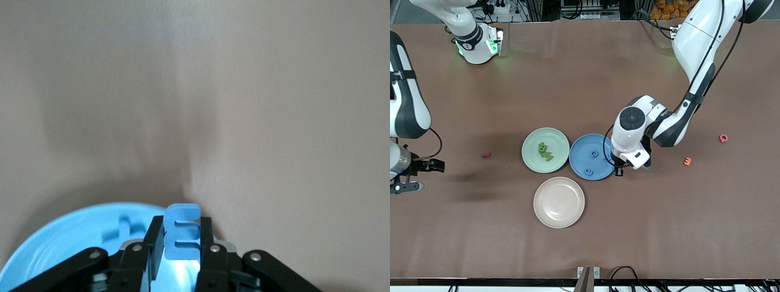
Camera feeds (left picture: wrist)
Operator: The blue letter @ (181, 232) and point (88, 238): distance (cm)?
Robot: 10 cm
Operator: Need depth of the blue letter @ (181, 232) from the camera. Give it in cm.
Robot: 14 cm
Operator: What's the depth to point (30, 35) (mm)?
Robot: 173 mm
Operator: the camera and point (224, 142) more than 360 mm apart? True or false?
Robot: False
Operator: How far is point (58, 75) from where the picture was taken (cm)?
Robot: 18 cm
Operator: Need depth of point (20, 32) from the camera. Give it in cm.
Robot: 17 cm
